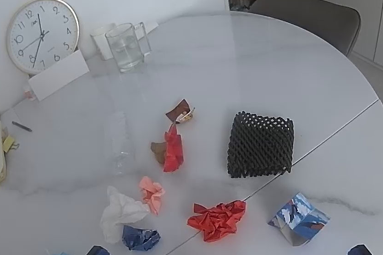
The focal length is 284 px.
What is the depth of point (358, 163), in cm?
45.2
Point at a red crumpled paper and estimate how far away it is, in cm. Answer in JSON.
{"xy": [220, 218], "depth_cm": 37.9}
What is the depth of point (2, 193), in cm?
51.3
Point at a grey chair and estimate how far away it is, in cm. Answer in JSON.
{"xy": [311, 14], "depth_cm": 76.5}
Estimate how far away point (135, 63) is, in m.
0.740
